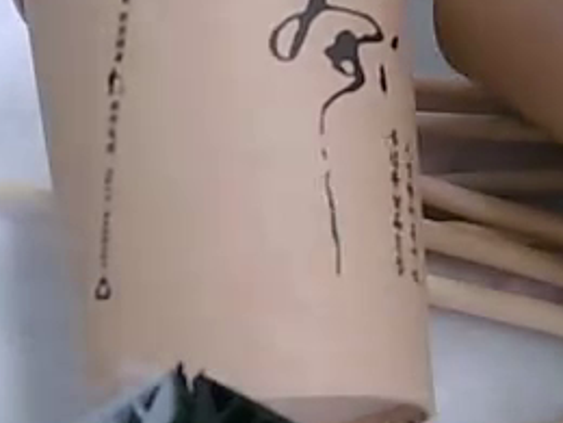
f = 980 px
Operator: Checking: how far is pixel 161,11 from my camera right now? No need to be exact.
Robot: 13cm
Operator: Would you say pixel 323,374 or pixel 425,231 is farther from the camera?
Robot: Pixel 425,231
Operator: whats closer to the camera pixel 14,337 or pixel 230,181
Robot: Pixel 230,181
